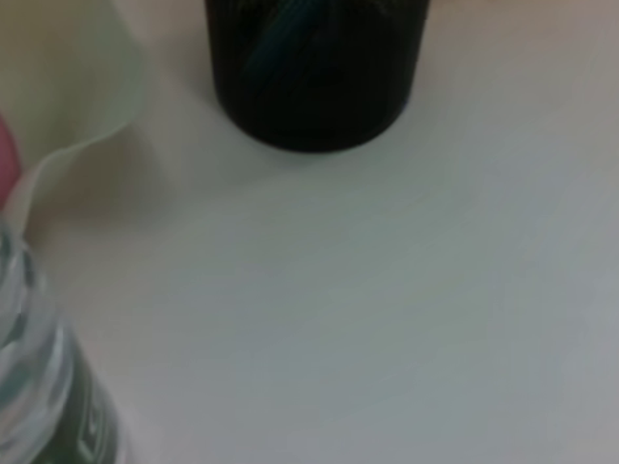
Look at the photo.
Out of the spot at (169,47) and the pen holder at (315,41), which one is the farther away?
the spot at (169,47)

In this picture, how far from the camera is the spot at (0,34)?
32.1 centimeters

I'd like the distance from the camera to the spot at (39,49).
31.2 centimeters

